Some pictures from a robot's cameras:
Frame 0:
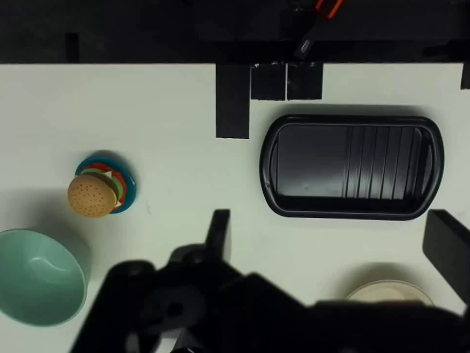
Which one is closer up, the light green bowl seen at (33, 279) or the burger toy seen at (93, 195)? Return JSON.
{"answer": "burger toy"}
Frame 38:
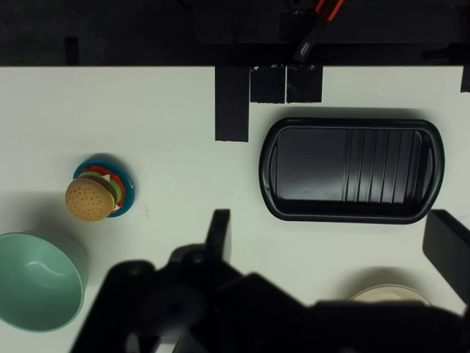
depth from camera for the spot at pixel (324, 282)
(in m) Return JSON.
{"answer_m": 0.590}
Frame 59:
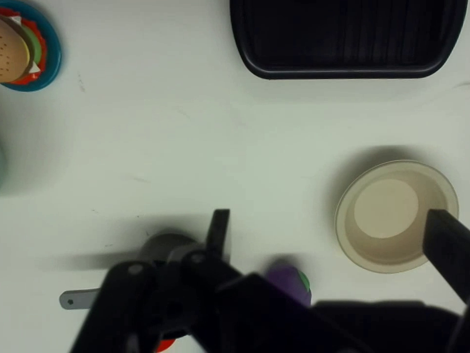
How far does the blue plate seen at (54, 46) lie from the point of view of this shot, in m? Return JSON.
{"answer_m": 0.422}
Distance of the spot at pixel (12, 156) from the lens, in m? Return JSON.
{"answer_m": 0.476}
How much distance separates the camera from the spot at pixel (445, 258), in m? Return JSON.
{"answer_m": 0.137}
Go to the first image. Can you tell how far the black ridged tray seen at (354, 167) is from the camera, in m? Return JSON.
{"answer_m": 0.529}
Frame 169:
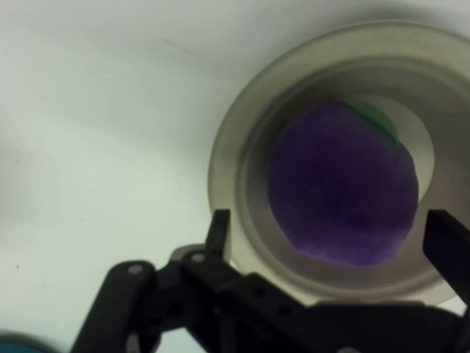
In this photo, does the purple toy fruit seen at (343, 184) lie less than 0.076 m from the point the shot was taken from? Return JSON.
{"answer": false}
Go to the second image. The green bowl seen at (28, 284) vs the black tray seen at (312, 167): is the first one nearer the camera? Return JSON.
{"answer": false}
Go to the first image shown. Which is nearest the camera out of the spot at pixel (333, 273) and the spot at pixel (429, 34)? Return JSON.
{"answer": "spot at pixel (429, 34)"}
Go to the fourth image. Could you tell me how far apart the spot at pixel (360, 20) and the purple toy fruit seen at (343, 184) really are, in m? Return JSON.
{"answer_m": 0.088}
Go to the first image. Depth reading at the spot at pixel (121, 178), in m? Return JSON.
{"answer_m": 0.563}
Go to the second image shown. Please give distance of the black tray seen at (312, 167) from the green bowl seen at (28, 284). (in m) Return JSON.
{"answer_m": 0.503}
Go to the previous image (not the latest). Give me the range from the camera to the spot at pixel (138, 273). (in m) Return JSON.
{"answer_m": 0.107}
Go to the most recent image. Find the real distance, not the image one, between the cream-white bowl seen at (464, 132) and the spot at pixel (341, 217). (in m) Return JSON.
{"answer_m": 0.084}
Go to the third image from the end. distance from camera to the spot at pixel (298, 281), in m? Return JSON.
{"answer_m": 0.596}
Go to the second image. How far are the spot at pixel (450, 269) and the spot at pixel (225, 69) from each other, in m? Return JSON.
{"answer_m": 0.431}
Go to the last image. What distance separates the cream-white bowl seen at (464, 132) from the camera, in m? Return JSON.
{"answer_m": 0.177}
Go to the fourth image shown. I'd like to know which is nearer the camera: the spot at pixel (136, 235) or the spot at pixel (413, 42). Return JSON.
{"answer": "spot at pixel (413, 42)"}
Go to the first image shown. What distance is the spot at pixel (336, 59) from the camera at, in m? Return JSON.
{"answer_m": 0.495}
